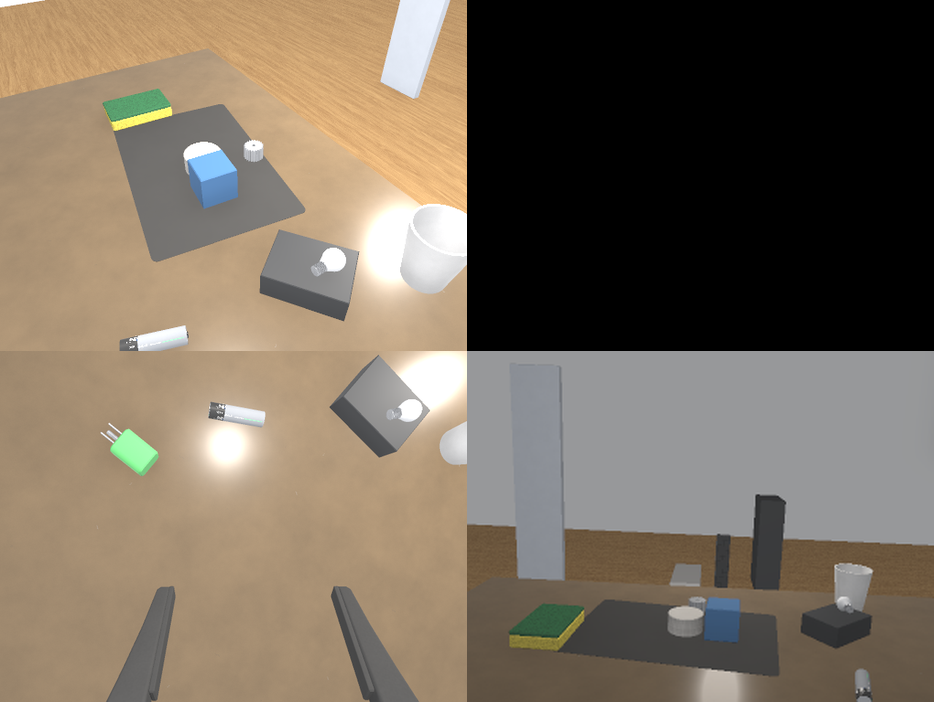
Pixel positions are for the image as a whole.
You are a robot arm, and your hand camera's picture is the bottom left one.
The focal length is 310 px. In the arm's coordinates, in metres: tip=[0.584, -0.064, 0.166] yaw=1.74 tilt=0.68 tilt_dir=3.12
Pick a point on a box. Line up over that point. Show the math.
Box: at (373, 407)
Going straight down, the gripper lands at: (208, 549)
Gap right in the picture ≈ 0.192 m
Gap up in the picture ≈ 0.168 m
Picture right, in the arm's axes = (cos(yaw), sin(yaw)) = (cos(1.74), sin(1.74)) = (-0.168, 0.986)
Picture up, in the arm's axes = (-sin(yaw), cos(yaw)) = (-0.986, -0.168)
Move = gap right * picture right + gap up * picture up = 0.192 * (-0.168, 0.986) + 0.168 * (-0.986, -0.168) = (-0.198, 0.161) m
Goal = tip + move = (0.584, -0.064) + (-0.198, 0.161) = (0.386, 0.097) m
Length of the move = sqrt((-0.198)^2 + 0.161^2) = 0.255 m
Lined up before moving (within 0.02 m)? 0.255 >= 0.02, so no
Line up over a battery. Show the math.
Battery: at (236, 414)
Going straight down, the gripper lands at: (208, 549)
Gap right in the picture ≈ 0.031 m
Gap up in the picture ≈ 0.156 m
Picture right, in the arm's axes = (cos(yaw), sin(yaw)) = (cos(1.74), sin(1.74)) = (-0.168, 0.986)
Picture up, in the arm's axes = (-sin(yaw), cos(yaw)) = (-0.986, -0.168)
Move = gap right * picture right + gap up * picture up = 0.031 * (-0.168, 0.986) + 0.156 * (-0.986, -0.168) = (-0.159, 0.004) m
Goal = tip + move = (0.584, -0.064) + (-0.159, 0.004) = (0.425, -0.060) m
Length of the move = sqrt((-0.159)^2 + 0.004^2) = 0.159 m
Lined up before moving (within 0.02 m)? 0.159 >= 0.02, so no
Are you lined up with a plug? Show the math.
Plug: at (132, 450)
Going straight down, the gripper lands at: (208, 549)
Gap right in the picture ≈ -0.083 m
Gap up in the picture ≈ 0.108 m
Picture right, in the arm's axes = (cos(yaw), sin(yaw)) = (cos(1.74), sin(1.74)) = (-0.168, 0.986)
Picture up, in the arm's axes = (-sin(yaw), cos(yaw)) = (-0.986, -0.168)
Move = gap right * picture right + gap up * picture up = -0.083 * (-0.168, 0.986) + 0.108 * (-0.986, -0.168) = (-0.093, -0.100) m
Goal = tip + move = (0.584, -0.064) + (-0.093, -0.100) = (0.491, -0.164) m
Length of the move = sqrt((-0.093)^2 + (-0.100)^2) = 0.137 m
Lined up (within 0.02 m)? 0.137 >= 0.02, so no
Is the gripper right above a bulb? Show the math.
Bulb: at (406, 411)
Going straight down, the gripper lands at: (208, 549)
Gap right in the picture ≈ 0.219 m
Gap up in the picture ≈ 0.158 m
Picture right, in the arm's axes = (cos(yaw), sin(yaw)) = (cos(1.74), sin(1.74)) = (-0.168, 0.986)
Picture up, in the arm's axes = (-sin(yaw), cos(yaw)) = (-0.986, -0.168)
Move = gap right * picture right + gap up * picture up = 0.219 * (-0.168, 0.986) + 0.158 * (-0.986, -0.168) = (-0.193, 0.189) m
Goal = tip + move = (0.584, -0.064) + (-0.193, 0.189) = (0.391, 0.125) m
Length of the move = sqrt((-0.193)^2 + 0.189^2) = 0.270 m
Lined up (within 0.02 m)? 0.270 >= 0.02, so no
